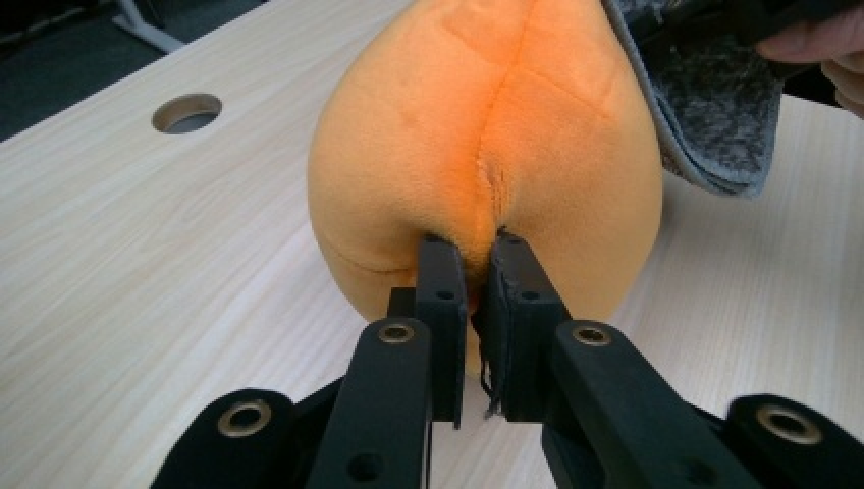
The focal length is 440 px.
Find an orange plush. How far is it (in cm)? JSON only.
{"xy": [483, 137], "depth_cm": 12.6}
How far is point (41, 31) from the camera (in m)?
1.75
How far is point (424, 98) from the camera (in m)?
0.13
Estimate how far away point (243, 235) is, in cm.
25.0
